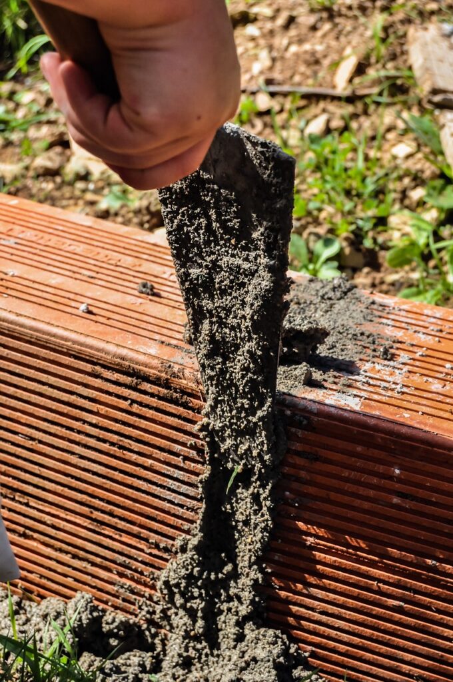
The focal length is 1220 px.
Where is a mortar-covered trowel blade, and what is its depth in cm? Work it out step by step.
Position in the image: (235, 268)
Opposite edges: (232, 126), (238, 461)
Size in pixels = √((238 − 232)² + (461 − 126)²) = 335 px
Actual size ≈ 16.3 cm
Distance = focal length × actual size ÷ size in pixels = 1220 × 16.3 ÷ 335 = 59.4 cm
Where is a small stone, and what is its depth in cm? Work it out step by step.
Position in the image: (345, 69)
Opposite edges: (338, 90), (352, 52)
Size in pixels = √((352 − 338)² + (90 − 52)²) = 40 px
Actual size ≈ 3.6 cm
Distance = focal length × actual size ÷ size in pixels = 1220 × 3.6 ÷ 40 = 109.8 cm
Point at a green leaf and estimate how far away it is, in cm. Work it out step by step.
Position in the image: (27, 54)
Opposite edges: (6, 80), (44, 34)
Size in pixels = √((44 − 6)² + (80 − 34)²) = 60 px
Actual size ≈ 5.6 cm
Distance = focal length × actual size ÷ size in pixels = 1220 × 5.6 ÷ 60 = 113.9 cm
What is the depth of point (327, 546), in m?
0.619
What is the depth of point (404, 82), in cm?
104.0
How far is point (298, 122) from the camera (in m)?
1.033
